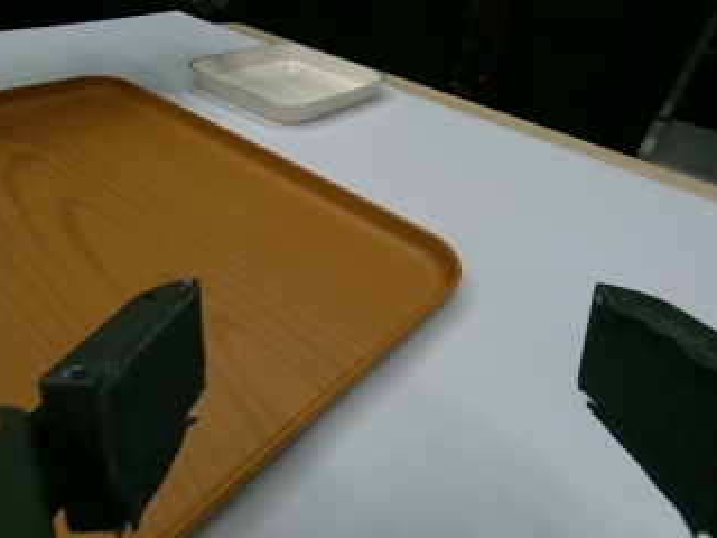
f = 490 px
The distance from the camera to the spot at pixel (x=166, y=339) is 7.9 cm.
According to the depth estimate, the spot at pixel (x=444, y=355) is 23.2 cm from the camera.
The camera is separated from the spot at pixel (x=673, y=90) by 141.7 cm.
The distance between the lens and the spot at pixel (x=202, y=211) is 29.2 cm.
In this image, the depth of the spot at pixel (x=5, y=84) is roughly 42.5 cm.
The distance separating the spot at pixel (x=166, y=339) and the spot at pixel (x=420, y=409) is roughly 14.8 cm.
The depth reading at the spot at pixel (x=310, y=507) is 17.0 cm.
